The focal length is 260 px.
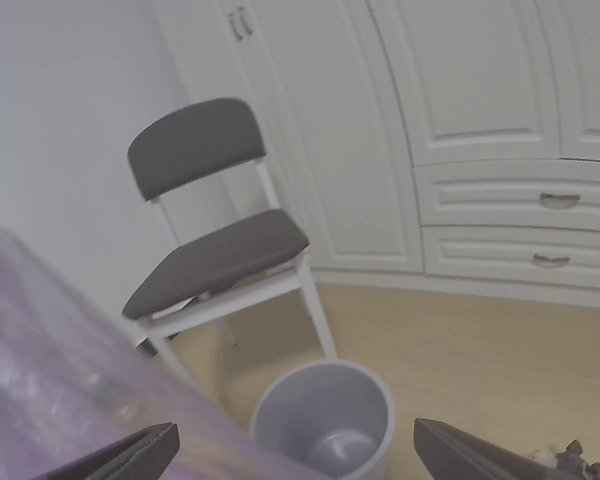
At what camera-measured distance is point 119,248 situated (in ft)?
3.181

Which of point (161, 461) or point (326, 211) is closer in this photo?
point (161, 461)

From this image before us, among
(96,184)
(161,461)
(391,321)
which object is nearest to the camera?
(161,461)

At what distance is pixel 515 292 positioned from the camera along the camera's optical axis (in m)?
0.681

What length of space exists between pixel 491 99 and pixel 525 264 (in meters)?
0.468

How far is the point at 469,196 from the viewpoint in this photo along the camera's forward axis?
655 millimetres

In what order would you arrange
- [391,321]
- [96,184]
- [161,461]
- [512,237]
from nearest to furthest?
[161,461] → [512,237] → [391,321] → [96,184]

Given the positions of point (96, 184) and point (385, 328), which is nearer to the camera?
point (385, 328)

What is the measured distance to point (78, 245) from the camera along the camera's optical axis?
2.730 ft

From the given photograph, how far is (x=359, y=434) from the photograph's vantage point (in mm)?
455

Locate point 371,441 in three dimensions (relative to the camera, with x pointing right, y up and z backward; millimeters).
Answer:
(159, -418, -432)

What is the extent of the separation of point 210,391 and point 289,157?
0.852 meters

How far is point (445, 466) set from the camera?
0.179 feet

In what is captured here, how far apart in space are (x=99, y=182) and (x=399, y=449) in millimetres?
1353

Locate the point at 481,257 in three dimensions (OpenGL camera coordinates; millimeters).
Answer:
(561, -33, -707)

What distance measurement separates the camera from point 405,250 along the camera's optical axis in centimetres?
85.1

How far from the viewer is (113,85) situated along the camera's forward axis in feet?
3.061

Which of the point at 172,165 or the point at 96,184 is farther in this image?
the point at 96,184

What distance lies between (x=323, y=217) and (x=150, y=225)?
2.546 feet

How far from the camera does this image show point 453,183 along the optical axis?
66.6 centimetres

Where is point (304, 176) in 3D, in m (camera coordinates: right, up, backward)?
(0.018, 0.228, -0.933)

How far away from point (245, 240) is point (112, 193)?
32.22 inches

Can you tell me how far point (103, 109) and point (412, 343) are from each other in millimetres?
1479
